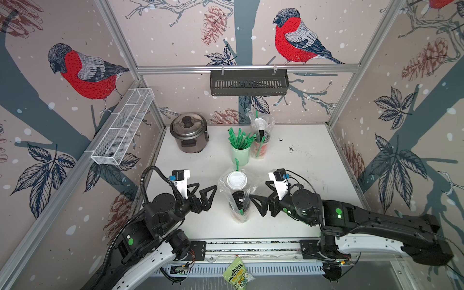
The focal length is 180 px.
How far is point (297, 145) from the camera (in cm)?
111.7
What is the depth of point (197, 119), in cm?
103.1
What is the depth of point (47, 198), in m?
0.528
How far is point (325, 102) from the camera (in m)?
1.156
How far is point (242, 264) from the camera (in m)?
0.714
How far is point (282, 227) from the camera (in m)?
0.811
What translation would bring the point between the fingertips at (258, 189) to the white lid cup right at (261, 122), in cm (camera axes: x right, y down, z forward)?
5.8, -27.8, 35.5
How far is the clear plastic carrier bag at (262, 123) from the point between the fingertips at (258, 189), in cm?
44.9
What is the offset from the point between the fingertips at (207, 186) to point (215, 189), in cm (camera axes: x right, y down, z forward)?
3.4, 0.0, -4.0
